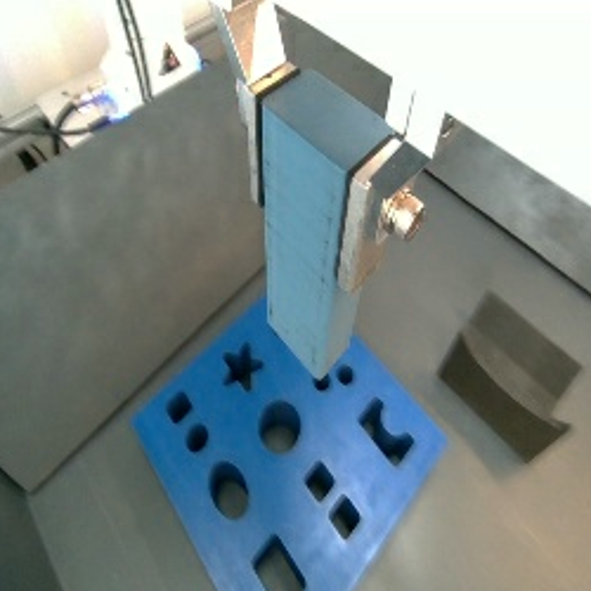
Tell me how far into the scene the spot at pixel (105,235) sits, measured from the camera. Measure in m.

0.401

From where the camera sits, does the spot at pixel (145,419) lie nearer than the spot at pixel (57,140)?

yes

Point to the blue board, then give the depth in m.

(282,478), 0.345 metres

